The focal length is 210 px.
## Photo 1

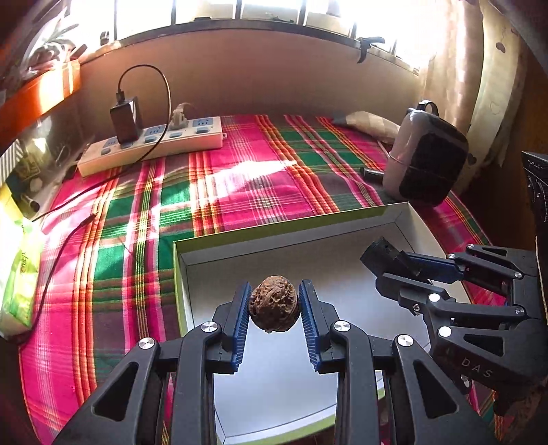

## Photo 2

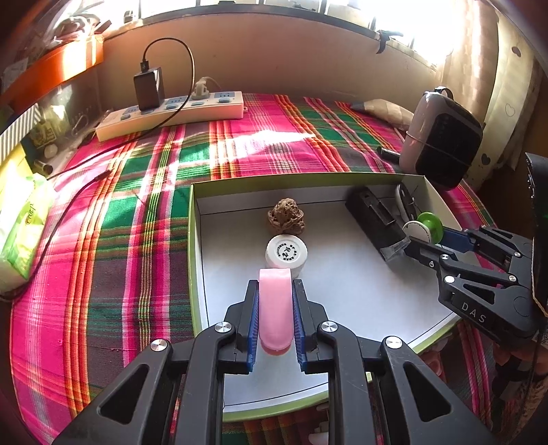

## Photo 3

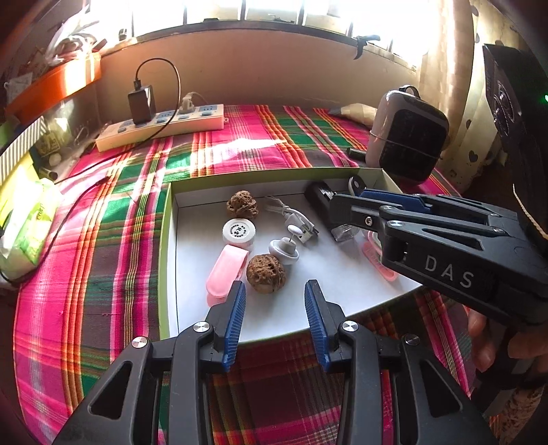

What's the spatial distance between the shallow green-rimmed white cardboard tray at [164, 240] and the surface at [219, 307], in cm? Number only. 8.0
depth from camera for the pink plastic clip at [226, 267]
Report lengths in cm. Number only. 14.1
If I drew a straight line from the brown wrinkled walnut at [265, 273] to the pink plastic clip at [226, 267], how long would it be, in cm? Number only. 2.7
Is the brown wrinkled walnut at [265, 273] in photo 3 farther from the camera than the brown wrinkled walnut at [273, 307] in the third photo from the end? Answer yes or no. yes
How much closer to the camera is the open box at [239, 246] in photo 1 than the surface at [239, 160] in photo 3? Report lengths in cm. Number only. 9.4
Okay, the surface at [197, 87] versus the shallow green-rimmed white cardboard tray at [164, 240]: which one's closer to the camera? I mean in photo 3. shallow green-rimmed white cardboard tray at [164, 240]
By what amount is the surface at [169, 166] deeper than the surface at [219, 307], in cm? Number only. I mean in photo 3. 15.3
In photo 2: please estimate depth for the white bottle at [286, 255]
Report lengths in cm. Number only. 13.2
